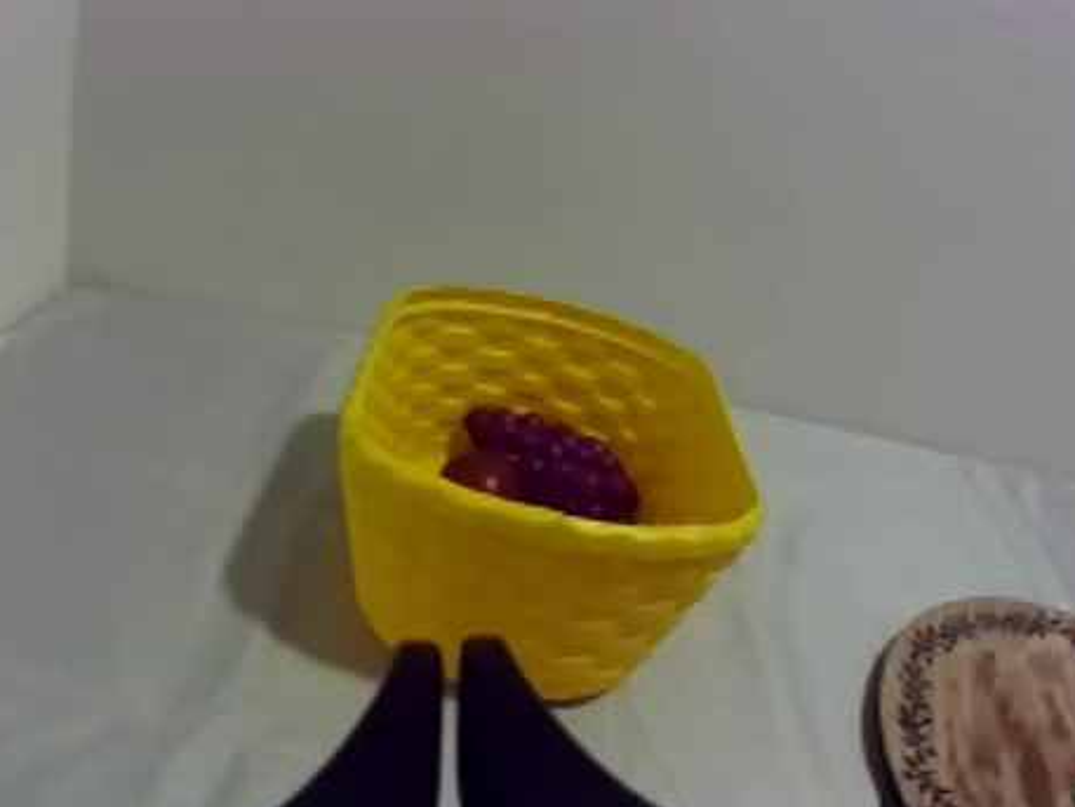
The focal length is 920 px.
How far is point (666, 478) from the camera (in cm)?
50.3
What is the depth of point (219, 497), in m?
0.506
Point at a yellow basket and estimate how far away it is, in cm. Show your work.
Position in the image: (476, 565)
Edge pixels: (342, 429), (730, 558)
Span in pixels = √((730 - 342)² + (558 - 429)²) = 409 px
Real span ≈ 16.8 cm
Distance = focal length × real span / span in pixels = 920 × 16.8 / 409 = 37.8 cm
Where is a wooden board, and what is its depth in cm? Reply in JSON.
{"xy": [1031, 707], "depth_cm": 43.1}
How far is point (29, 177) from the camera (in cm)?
60.8
